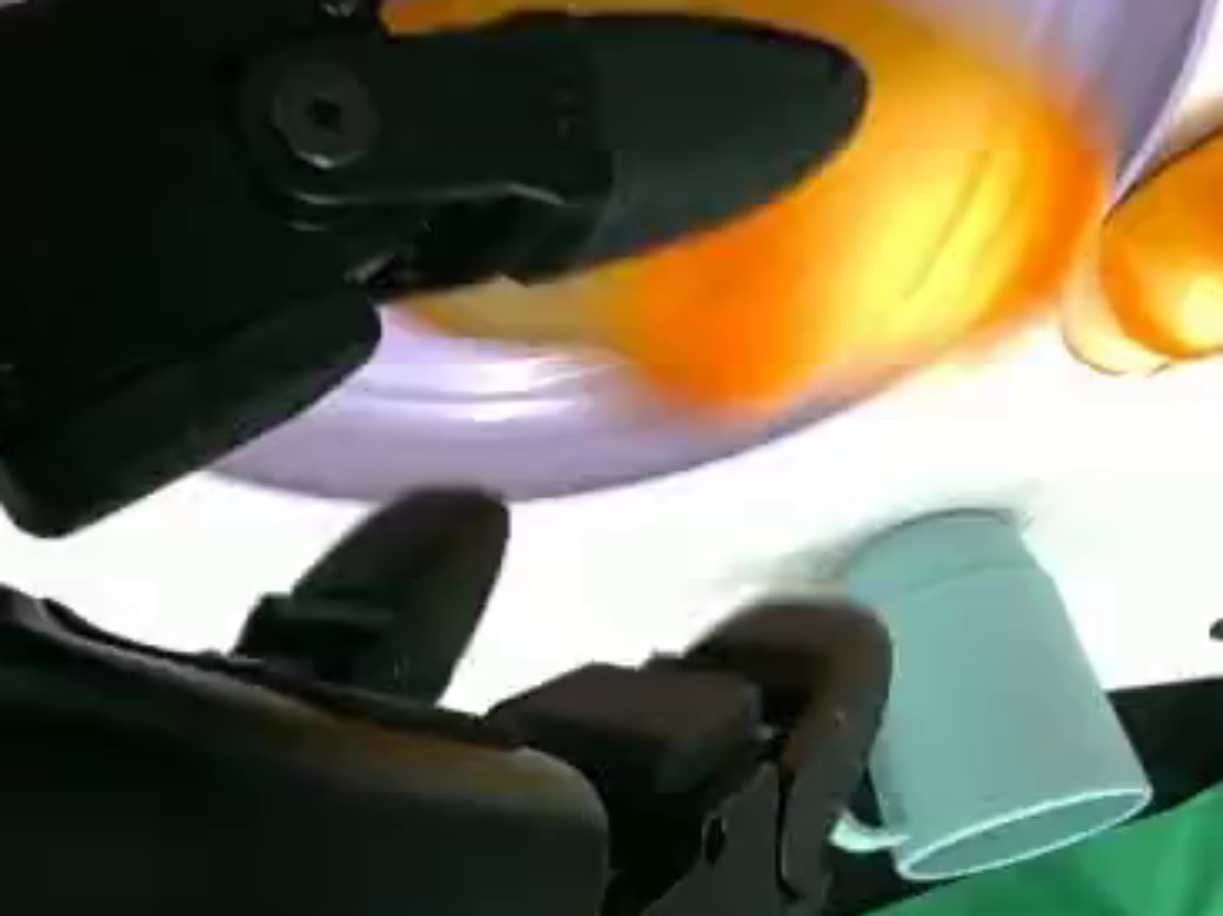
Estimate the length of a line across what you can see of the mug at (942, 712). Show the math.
True size ≈ 11.7 cm
Endpoints: (862, 547), (1015, 859)
Size in pixels = √((1015 - 862)² + (859 - 547)²) = 347 px
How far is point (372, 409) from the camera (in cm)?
26.3
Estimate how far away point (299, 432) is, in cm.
25.4
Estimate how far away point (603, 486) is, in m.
0.287
